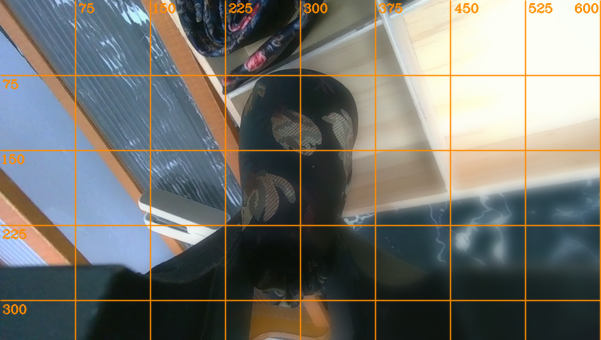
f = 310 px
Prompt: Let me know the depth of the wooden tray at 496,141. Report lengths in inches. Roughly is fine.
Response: Looks like 8 inches.

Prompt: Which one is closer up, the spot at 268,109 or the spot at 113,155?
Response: The spot at 268,109 is closer.

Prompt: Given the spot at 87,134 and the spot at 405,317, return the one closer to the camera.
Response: Should be the spot at 405,317.

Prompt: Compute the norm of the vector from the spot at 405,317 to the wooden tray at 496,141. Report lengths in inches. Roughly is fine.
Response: Just about 8 inches.

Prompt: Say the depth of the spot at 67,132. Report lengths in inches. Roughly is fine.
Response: 14 inches or so.

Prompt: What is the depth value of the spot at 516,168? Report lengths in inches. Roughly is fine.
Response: It's roughly 7 inches from the lens.

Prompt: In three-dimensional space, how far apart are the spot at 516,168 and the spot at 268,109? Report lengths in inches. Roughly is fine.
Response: My estimate is 6 inches.

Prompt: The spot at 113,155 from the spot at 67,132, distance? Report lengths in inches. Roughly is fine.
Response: Looks like 3 inches.

